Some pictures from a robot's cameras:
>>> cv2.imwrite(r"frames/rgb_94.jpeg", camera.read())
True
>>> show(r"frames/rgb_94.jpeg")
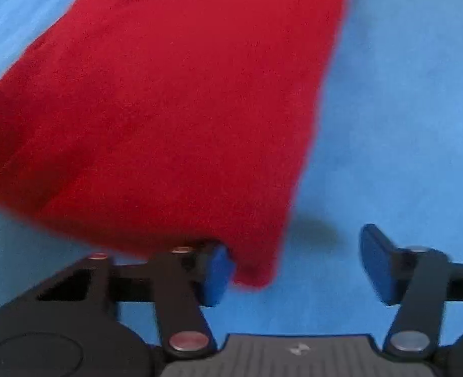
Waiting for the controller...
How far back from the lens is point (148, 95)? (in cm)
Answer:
Approximately 18.5 centimeters.
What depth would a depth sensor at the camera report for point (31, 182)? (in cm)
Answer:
Roughly 16.4 centimeters.
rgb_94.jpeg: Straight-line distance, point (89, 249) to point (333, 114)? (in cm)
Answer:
About 14.1 centimeters apart.
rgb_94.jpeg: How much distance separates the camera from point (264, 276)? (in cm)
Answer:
Point (264, 276) sits about 14.4 centimeters away.
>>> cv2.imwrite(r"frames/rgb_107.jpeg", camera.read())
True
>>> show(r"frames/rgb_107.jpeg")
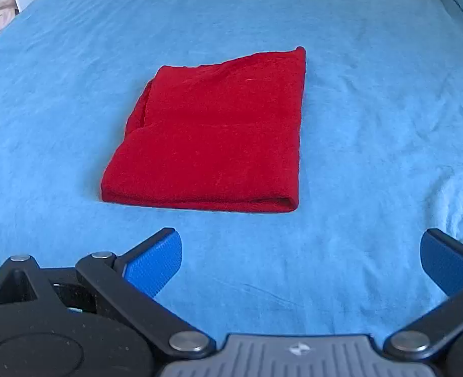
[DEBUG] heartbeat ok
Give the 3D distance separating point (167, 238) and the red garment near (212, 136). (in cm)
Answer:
About 35.2 centimeters.
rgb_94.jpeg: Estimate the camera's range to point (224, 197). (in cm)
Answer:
I'd say 15.2 centimeters.
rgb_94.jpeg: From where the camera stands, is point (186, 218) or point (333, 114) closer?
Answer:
Point (186, 218) is the nearer one.
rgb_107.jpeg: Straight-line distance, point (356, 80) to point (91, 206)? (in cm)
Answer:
I get 43.1 centimeters.
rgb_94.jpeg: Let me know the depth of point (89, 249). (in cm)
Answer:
Its depth is about 15.0 centimeters.
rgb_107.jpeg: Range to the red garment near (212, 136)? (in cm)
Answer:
Close to 46.6 centimeters.
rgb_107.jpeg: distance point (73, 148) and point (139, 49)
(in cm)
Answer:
27.2 centimeters
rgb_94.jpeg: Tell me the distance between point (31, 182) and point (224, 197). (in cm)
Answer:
It's about 9.7 centimeters.
